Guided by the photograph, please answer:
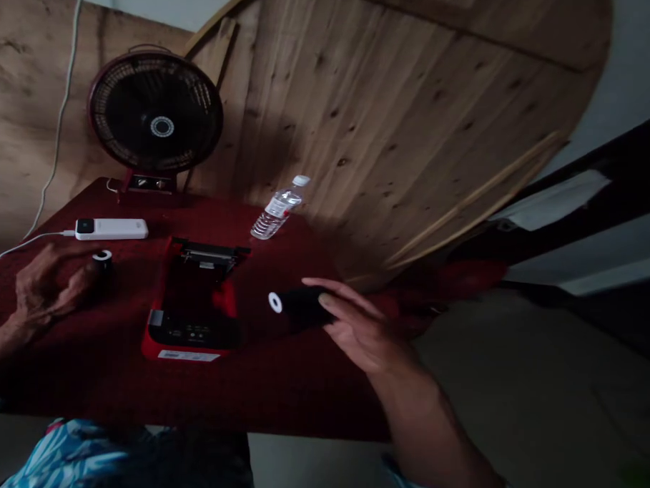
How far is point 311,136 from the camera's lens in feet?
2.858

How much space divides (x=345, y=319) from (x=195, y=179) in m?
0.781

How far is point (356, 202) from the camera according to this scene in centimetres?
119.6

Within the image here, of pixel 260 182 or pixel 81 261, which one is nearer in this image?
pixel 81 261

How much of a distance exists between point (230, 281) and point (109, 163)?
0.780m

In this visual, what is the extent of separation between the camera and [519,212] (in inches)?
75.94

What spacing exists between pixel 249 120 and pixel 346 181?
500mm

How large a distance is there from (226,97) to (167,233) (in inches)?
22.88

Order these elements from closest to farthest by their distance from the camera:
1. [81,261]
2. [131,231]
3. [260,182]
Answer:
[81,261], [131,231], [260,182]

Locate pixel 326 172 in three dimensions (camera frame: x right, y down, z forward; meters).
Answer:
(0.002, -0.362, 1.006)

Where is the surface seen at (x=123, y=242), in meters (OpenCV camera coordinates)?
(-0.392, -0.005, 0.366)

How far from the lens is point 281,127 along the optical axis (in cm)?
78.5

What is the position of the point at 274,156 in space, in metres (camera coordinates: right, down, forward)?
(-0.159, -0.412, 0.844)

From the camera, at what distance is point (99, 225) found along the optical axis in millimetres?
331

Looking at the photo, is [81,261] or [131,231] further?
[131,231]

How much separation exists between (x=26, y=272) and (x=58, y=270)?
0.092ft

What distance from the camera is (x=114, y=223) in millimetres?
357

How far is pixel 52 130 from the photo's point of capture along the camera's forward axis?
42.5 cm

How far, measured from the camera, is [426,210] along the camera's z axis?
1430 mm

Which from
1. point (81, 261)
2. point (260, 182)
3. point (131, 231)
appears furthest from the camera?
point (260, 182)

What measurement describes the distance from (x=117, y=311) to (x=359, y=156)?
1.033 metres

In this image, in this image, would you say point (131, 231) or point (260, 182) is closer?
point (131, 231)

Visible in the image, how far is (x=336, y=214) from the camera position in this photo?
3.891 ft
